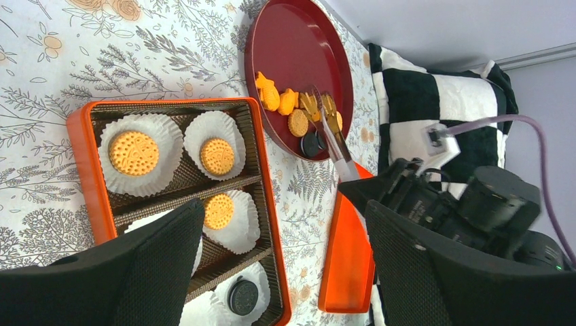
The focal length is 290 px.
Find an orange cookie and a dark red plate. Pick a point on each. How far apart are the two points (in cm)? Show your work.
Orange cookie: at (134, 153), depth ~ 30.3 cm
Dark red plate: at (295, 49), depth ~ 53.7 cm
Offset in the image plane ~ 26.5 cm
Depth offset = 53.7 - 30.3 = 23.4 cm
Total distance = sqrt(offset in the image plane**2 + depth offset**2) = sqrt(26.5**2 + 23.4**2) = 35.4 cm
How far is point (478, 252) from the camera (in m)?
0.079
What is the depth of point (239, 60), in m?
0.437
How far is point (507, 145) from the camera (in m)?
0.817
